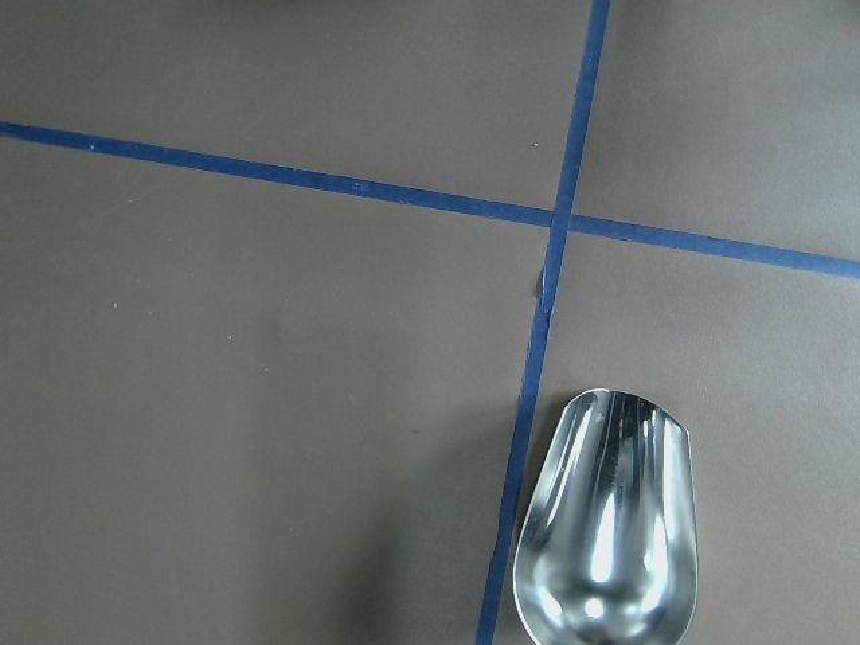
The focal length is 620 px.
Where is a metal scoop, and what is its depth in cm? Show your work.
Position in the image: (605, 563)
Edges: (527, 517), (694, 517)
Span in the image = 694 - 527 = 167 px
Actual span ≈ 9.1 cm
Distance from the camera = focal length × actual span / span in the image = 620 × 9.1 / 167 = 33.8 cm
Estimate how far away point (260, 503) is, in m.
0.38
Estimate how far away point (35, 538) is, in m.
0.39
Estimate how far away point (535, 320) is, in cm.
36.7
